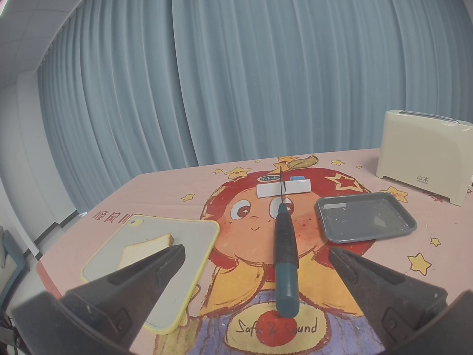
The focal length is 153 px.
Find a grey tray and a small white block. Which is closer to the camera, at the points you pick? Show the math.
Grey tray: at (364, 217), depth ≈ 21.5 cm
Small white block: at (266, 189), depth ≈ 32.6 cm
Compare the depths: 21.5 < 32.6
Closer to the camera: grey tray
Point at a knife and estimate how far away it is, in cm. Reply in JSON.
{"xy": [285, 247], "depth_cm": 13.9}
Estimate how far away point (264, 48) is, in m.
0.779
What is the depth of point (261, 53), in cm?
79.5
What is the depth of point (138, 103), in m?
0.957
